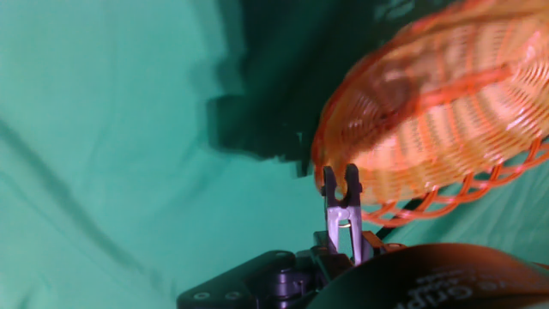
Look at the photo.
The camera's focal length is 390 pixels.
More than 0.38 m between the camera and the spot at (x=171, y=265)? (yes/no)
no

Estimate depth: the spot at (x=171, y=31). Give it in m.
0.212

Depth of the spot at (x=31, y=124) from the viewer (m)?
0.218

Estimate how far from the lens the spot at (x=99, y=217) is. Give it in m.
0.261

How much distance separates the camera from the spot at (x=93, y=145) (m)?
0.234

